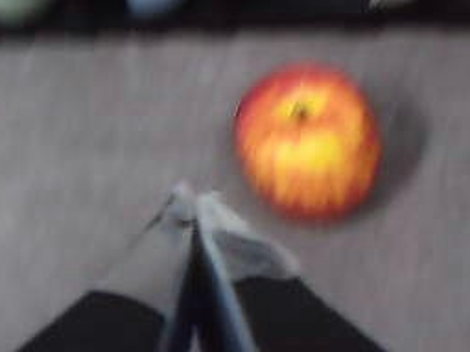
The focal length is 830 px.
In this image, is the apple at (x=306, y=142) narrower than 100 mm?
Yes.

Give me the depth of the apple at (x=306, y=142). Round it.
38 cm.

